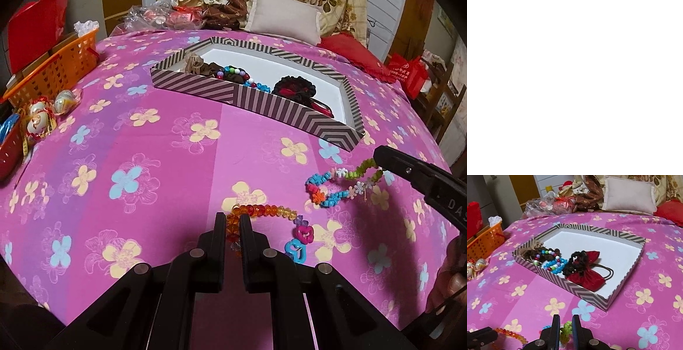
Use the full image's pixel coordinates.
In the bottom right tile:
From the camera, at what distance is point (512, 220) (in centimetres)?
156.3

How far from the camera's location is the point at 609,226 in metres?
0.45

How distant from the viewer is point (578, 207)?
0.90 metres

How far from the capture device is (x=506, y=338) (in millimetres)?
164

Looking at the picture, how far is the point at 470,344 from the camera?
90 millimetres

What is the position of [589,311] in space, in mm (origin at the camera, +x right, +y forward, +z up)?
(25, 192, -80)

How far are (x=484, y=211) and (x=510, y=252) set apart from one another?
1.13 m

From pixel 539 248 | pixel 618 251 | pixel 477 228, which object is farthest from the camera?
pixel 477 228

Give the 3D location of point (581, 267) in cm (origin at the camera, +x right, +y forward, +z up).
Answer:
(1.3, 24.1, -1.1)

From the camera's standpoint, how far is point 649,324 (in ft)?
0.49

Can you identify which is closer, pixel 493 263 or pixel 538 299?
pixel 538 299

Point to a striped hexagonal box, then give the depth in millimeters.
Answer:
(582, 291), 193 millimeters

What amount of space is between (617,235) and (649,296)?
207 mm

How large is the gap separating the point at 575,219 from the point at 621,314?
565mm

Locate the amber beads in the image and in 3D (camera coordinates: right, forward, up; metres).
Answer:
(514,335), at (-0.106, 0.168, -0.124)

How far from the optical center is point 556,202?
3.029 ft

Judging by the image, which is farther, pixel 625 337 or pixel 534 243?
pixel 534 243

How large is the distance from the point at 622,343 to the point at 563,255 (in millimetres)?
264

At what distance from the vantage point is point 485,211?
3.441 ft
